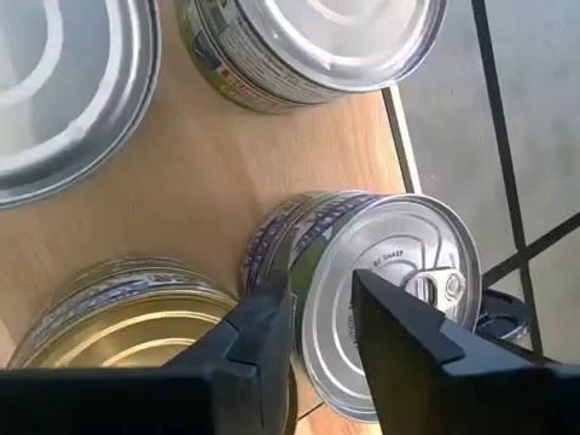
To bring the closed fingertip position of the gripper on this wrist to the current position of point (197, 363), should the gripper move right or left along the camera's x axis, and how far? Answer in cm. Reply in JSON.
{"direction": "left", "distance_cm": 2.5}

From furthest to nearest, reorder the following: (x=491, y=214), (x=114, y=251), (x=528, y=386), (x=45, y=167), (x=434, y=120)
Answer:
(x=491, y=214)
(x=434, y=120)
(x=114, y=251)
(x=45, y=167)
(x=528, y=386)

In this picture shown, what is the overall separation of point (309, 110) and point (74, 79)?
0.116m

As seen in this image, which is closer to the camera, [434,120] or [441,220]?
[441,220]

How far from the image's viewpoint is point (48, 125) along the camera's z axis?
0.095m

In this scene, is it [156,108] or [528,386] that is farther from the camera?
[156,108]

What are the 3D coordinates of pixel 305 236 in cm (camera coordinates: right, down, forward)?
(0.6, 0.7, 14.5)

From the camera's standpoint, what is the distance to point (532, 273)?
181.3 cm

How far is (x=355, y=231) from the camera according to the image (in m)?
0.137

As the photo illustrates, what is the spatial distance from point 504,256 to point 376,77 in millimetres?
1813

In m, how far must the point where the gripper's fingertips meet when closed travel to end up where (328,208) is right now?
0.048

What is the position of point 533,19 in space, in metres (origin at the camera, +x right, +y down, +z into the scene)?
(1.035, -0.840, 1.642)

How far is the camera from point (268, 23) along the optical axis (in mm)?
112

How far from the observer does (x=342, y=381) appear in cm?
13.7

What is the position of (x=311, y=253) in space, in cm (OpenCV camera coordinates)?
(0.7, 1.2, 13.6)

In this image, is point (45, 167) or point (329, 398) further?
point (329, 398)

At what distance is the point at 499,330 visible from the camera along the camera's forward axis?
291 mm

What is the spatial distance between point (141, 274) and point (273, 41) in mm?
91

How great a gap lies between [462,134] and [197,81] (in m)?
1.534

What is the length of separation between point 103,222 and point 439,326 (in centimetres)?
13.4

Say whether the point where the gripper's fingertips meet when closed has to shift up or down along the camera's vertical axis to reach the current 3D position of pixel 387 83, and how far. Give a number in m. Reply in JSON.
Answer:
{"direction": "up", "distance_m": 0.064}

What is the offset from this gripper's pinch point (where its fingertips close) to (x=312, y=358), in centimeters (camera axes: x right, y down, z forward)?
(-0.3, 2.9, 2.1)

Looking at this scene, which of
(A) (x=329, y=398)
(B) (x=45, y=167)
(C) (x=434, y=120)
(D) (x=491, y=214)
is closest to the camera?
(B) (x=45, y=167)

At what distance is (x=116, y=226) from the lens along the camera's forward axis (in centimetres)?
15.8

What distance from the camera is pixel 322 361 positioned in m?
0.132

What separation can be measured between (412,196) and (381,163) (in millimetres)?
71

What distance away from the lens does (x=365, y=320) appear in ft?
0.300
